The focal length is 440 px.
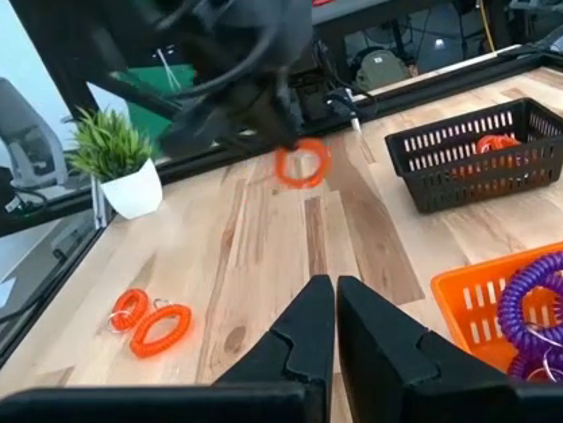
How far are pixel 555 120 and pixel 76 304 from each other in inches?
20.94

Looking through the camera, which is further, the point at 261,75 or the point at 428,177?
the point at 428,177

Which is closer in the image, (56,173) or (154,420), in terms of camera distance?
(154,420)

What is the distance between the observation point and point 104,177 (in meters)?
0.650

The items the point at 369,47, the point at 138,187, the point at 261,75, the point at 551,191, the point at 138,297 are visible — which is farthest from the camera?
the point at 369,47

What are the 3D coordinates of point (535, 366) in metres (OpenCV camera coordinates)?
(0.133, 0.081, 0.222)

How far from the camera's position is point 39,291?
0.545 meters

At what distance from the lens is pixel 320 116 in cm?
74.0

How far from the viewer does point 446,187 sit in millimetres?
403

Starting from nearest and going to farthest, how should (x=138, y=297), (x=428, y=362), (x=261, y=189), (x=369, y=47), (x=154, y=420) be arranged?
1. (x=154, y=420)
2. (x=428, y=362)
3. (x=138, y=297)
4. (x=261, y=189)
5. (x=369, y=47)

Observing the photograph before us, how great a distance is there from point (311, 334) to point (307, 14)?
0.982 ft

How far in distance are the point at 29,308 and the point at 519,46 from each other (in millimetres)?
853

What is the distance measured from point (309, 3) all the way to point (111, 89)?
0.493 metres

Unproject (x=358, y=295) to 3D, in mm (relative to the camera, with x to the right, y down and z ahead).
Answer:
(16, 17, 90)

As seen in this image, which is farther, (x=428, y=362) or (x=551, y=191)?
(x=551, y=191)

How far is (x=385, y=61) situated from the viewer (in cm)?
277.1

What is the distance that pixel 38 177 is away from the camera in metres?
3.073

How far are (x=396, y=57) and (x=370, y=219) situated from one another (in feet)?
8.644

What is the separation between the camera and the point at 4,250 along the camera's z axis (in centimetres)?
318.5

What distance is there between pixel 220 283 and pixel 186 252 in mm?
103

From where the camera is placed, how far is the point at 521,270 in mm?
235

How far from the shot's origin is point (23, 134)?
9.973 ft

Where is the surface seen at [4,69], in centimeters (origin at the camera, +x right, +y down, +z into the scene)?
(-199.0, -102.1, 321.8)
